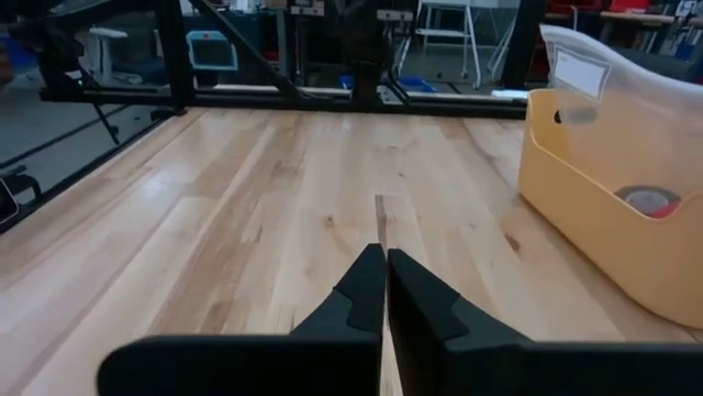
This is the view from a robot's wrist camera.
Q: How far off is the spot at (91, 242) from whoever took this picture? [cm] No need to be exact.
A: about 33 cm
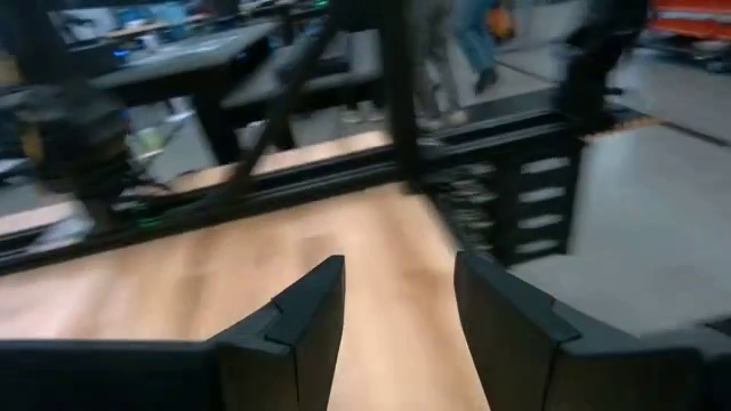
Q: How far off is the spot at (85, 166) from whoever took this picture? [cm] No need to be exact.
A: about 39 cm
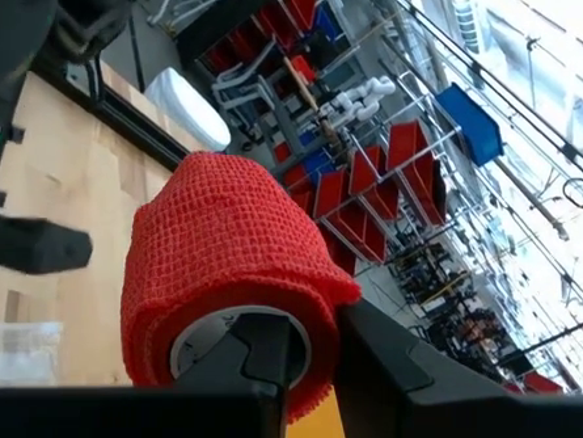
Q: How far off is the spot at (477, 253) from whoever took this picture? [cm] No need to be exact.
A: about 438 cm
